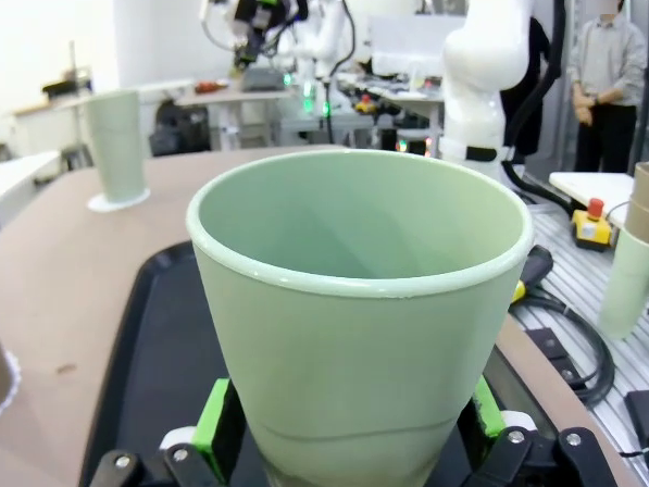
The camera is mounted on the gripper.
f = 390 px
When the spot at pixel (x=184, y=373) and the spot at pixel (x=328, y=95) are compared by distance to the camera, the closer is the spot at pixel (x=184, y=373).
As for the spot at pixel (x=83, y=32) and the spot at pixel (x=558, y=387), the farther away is the spot at pixel (x=83, y=32).
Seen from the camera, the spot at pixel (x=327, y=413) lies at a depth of 3.1 inches.
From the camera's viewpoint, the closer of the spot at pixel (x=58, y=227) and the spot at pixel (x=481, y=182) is the spot at pixel (x=481, y=182).
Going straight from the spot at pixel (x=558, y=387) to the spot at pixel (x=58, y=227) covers 23.1 inches.
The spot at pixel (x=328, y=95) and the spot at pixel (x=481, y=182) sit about 71.9 inches from each other.
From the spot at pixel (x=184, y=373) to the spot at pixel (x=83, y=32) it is 176.9 inches.
